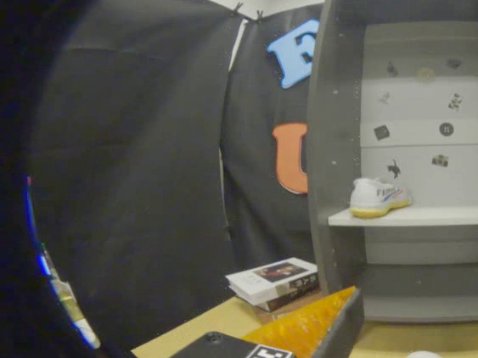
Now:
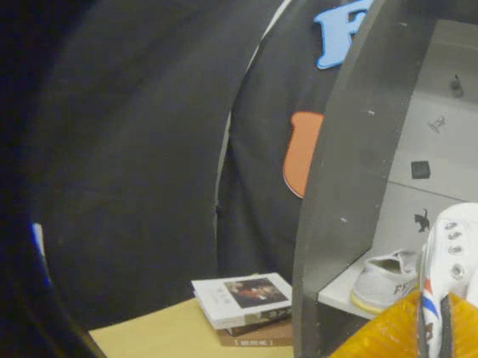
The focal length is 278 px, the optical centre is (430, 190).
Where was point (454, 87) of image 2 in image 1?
[390, 70]
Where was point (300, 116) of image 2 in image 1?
[280, 129]
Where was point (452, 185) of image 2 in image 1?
[407, 137]
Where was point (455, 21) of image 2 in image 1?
[378, 24]
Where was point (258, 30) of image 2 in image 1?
[222, 69]
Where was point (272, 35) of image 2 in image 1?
[236, 70]
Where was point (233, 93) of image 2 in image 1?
[218, 126]
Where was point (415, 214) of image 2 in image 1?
[387, 165]
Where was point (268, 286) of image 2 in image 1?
[289, 266]
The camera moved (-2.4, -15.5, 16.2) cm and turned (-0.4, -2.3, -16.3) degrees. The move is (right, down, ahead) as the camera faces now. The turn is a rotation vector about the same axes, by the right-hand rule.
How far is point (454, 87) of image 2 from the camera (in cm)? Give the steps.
Same point in image 1: (390, 70)
Lens distortion: too large to triangulate
Depth ≈ 53.8 cm
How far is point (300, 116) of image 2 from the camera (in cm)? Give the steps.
Same point in image 1: (280, 129)
Lens distortion: too large to triangulate
Depth ≈ 80.7 cm
